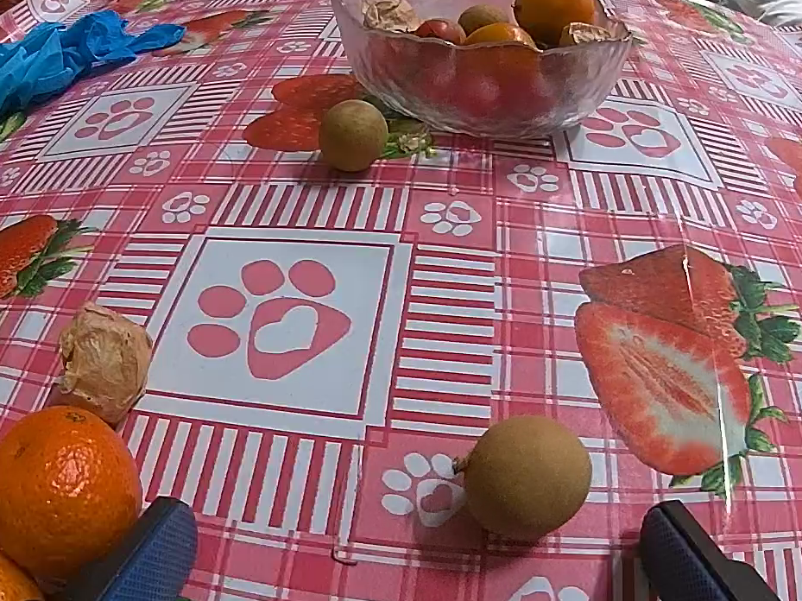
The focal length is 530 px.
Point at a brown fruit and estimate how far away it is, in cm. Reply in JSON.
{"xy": [528, 479], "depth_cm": 9.9}
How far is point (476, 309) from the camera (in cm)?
15.0
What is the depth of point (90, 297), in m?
0.15
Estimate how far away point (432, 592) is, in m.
0.10
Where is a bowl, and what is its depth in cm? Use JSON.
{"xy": [481, 59], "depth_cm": 16.2}
